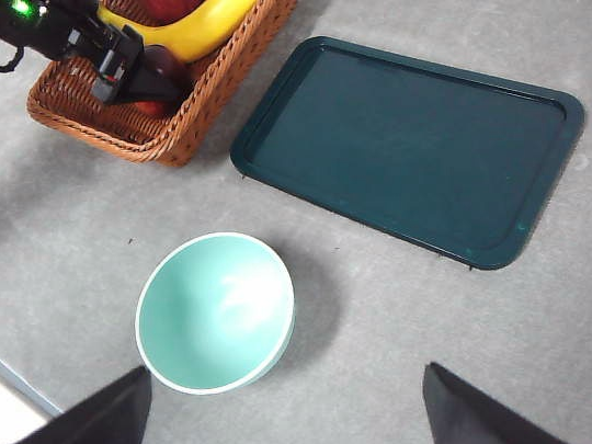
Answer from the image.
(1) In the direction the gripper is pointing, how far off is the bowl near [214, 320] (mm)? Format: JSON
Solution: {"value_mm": 255}
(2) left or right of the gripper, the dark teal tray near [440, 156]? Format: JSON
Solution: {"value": "right"}
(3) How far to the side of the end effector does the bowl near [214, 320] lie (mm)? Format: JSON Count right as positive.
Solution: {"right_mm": -60}
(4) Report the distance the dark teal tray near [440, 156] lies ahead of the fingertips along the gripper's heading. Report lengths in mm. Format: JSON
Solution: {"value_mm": 306}
